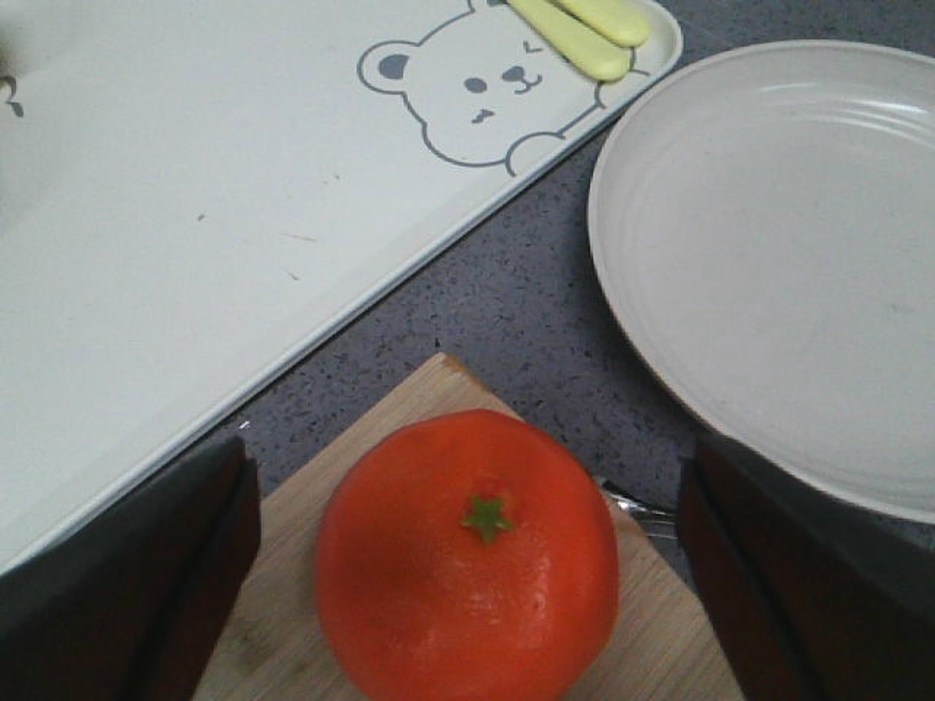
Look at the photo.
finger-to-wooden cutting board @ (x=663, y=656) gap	10.1 cm
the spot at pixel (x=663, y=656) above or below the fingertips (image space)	below
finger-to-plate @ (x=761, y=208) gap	21.4 cm
